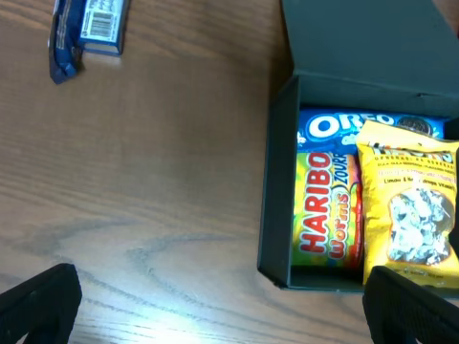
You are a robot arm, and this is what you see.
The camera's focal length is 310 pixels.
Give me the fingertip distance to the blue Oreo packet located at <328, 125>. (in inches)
Approx. 9.7in
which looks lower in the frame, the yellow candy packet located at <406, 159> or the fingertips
The fingertips
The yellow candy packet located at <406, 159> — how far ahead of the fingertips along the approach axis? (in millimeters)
Approx. 203mm
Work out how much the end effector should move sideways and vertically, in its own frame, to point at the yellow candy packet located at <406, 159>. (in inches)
7.1in right and 1.9in down
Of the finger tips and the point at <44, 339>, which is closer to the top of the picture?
The finger tips
